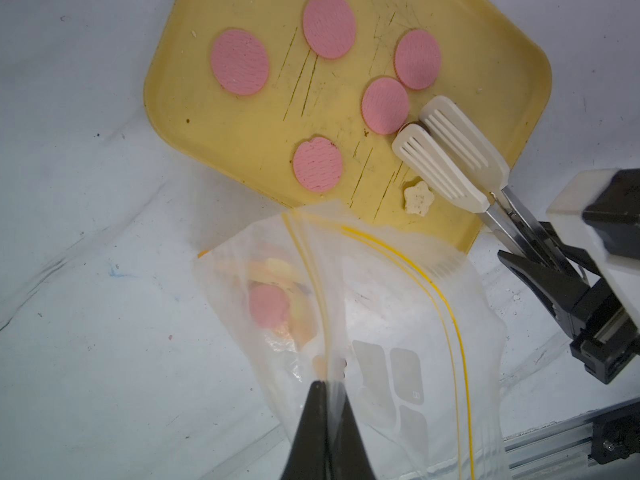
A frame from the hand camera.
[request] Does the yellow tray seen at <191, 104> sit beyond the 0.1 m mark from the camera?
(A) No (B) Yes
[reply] B
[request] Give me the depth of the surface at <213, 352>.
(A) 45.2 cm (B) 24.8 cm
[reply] B
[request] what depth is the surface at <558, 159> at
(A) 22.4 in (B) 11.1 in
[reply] B
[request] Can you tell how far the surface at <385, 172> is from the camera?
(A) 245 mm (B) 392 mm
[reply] A
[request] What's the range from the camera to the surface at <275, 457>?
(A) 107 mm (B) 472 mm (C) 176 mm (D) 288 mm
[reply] D
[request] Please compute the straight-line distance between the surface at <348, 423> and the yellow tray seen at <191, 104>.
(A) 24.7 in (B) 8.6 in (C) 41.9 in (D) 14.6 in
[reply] B
